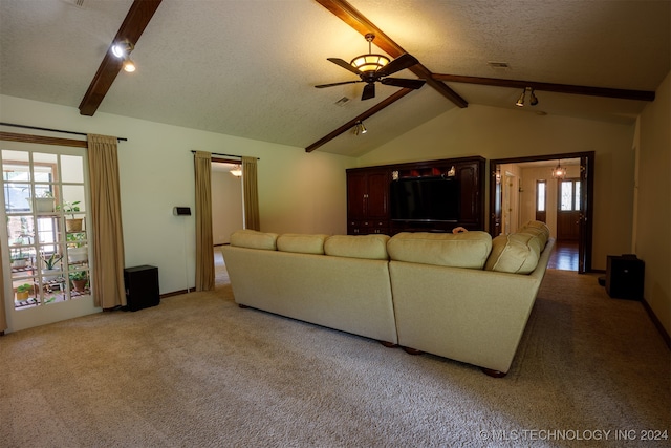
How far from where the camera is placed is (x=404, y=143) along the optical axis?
302 inches

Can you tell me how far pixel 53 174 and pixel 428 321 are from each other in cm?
437

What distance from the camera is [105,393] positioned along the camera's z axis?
2.24 m

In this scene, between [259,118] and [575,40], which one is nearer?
[575,40]

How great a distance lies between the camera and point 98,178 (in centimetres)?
395

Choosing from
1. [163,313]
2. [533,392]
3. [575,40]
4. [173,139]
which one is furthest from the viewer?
[173,139]

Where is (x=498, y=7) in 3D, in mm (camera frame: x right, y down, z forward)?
(1297, -1718, 2592)

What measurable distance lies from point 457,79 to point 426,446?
465 centimetres

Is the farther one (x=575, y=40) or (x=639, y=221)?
(x=639, y=221)

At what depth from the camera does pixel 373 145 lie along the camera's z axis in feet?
25.8

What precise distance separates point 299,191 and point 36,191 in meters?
4.16

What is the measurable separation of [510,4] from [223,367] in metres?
3.58

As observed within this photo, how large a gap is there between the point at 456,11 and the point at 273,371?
3.34 meters

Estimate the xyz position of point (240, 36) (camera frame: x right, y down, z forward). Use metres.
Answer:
(-0.97, -1.91, 3.32)

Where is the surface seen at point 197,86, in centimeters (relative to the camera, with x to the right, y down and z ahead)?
(-171, -170, 404)

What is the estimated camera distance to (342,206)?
26.5 feet

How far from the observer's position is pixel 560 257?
23.6 feet

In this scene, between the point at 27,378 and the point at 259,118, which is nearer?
the point at 27,378

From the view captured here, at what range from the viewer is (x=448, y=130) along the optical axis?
7055 mm

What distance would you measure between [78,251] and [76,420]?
271cm

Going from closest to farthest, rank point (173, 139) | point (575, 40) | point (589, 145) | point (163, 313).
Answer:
1. point (575, 40)
2. point (163, 313)
3. point (173, 139)
4. point (589, 145)

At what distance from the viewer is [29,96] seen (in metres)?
3.51

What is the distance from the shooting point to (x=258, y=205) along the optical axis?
5.91 m
